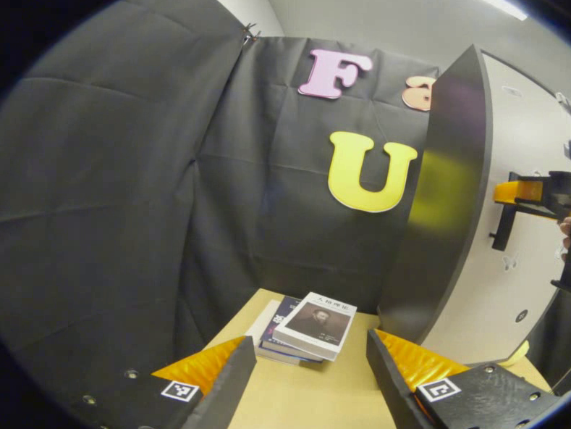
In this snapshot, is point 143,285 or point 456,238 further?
point 143,285

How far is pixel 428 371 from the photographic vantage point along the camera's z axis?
0.238 ft

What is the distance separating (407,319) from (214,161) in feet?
3.022

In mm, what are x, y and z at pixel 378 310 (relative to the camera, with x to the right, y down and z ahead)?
(307, 365, 667)

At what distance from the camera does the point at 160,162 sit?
0.720 metres

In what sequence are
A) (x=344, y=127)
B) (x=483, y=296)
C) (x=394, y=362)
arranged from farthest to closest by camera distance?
(x=344, y=127), (x=483, y=296), (x=394, y=362)

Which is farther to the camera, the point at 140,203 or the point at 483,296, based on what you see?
the point at 140,203

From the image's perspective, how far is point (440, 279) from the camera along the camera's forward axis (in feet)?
1.178

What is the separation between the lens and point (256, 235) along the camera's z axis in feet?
3.097

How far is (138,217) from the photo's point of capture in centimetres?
67.0

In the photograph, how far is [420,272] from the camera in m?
0.462

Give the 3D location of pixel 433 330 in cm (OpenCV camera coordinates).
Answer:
(28.6, 25.9, 33.1)

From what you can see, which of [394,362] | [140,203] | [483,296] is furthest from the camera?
[140,203]

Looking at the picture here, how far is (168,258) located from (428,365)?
35.89 inches

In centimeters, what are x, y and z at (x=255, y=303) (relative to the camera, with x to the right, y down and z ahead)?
(-12.5, 38.8, 83.3)

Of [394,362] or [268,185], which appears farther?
[268,185]

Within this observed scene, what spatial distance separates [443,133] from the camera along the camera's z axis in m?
0.474

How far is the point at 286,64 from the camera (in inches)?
34.49

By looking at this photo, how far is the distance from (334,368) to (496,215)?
0.600m

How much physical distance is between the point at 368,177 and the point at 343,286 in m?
0.523

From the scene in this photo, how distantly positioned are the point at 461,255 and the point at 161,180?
35.10 inches

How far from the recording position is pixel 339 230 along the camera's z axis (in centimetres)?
88.8

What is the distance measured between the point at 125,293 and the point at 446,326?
3.040 ft
